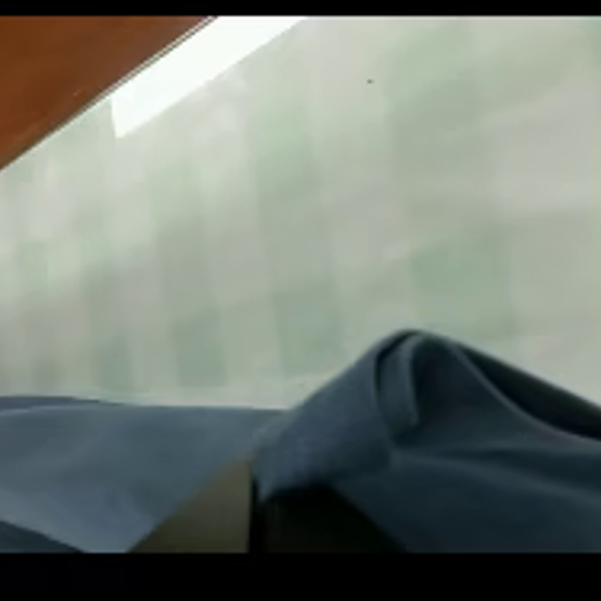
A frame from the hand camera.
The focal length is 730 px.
What is the direct line distance between pixel (55,385) and pixel (238,36)? Answer in metres. 0.254 m.
Pixel (55,385) or pixel (254,353), farther from camera? Pixel (55,385).
Is pixel (279,493) located more distant from the camera compared to pixel (52,337)? No.
From the camera, how far is pixel (238,36)? Answer in metres. 0.351 m.
Judging from the image, how far is pixel (254,353) from pixel (350,97)? Answer in metres. 0.126 m.
